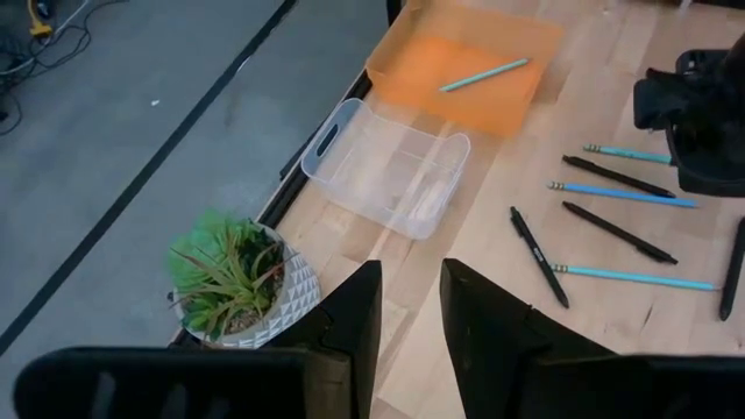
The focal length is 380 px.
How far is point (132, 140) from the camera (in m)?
1.844
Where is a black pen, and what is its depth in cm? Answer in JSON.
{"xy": [516, 217], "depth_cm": 50.5}
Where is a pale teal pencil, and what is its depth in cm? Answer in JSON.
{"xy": [518, 63], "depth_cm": 62.1}
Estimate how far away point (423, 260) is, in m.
0.504
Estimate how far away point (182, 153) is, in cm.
175.9
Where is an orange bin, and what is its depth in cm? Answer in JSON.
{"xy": [448, 41], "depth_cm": 67.5}
